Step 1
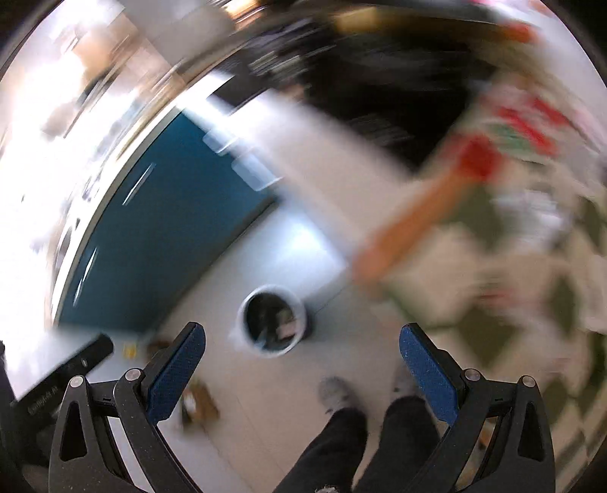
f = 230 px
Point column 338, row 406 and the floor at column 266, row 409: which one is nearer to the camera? Point column 338, row 406 is nearer the lens.
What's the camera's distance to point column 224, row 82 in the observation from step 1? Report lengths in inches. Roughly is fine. Somewhere near 17 inches.
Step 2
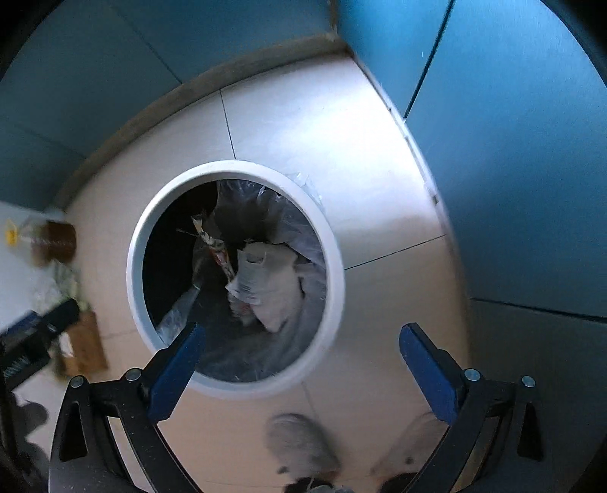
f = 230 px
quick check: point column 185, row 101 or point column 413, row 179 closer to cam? That's point column 413, row 179.
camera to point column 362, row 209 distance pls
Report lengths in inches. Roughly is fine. 16 inches, roughly.
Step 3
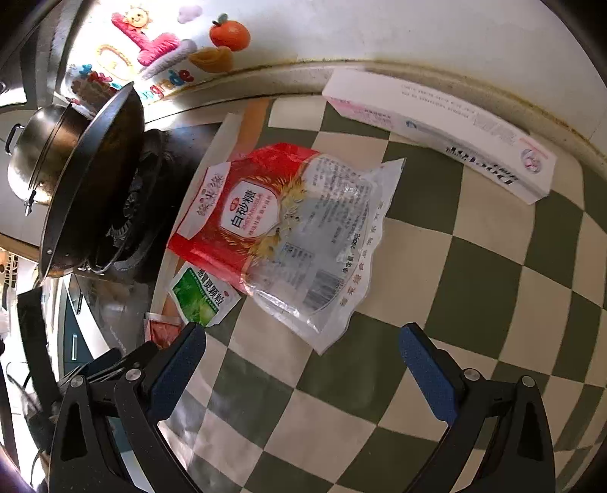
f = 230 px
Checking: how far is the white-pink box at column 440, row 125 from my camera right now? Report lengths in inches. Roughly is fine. I'd say 5 inches.
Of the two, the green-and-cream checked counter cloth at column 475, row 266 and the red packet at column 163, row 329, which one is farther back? The red packet is the farther one.
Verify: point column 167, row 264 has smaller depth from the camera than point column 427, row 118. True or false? false
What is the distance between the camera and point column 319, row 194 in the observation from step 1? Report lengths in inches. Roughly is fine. It's about 10 inches away.
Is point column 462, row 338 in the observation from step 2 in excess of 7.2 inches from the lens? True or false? true
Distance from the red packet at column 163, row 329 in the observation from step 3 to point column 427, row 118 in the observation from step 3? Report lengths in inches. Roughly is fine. About 13 inches, straight-line.
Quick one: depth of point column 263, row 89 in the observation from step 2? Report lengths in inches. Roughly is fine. Looks like 17 inches.
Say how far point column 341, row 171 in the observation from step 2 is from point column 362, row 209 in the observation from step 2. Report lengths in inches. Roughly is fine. Around 3 inches.
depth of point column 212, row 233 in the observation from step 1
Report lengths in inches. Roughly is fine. Maybe 41 inches.
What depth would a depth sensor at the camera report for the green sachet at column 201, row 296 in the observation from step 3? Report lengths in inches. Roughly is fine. 9 inches.
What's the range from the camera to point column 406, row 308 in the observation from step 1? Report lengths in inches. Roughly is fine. Close to 9 inches.
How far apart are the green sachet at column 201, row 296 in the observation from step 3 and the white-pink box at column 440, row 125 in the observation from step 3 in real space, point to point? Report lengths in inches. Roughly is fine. 10 inches or so.
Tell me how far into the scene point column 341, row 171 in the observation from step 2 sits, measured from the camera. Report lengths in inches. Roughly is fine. It's about 16 inches away.
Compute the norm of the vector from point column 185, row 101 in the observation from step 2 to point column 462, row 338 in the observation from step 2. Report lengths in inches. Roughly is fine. ~34 inches
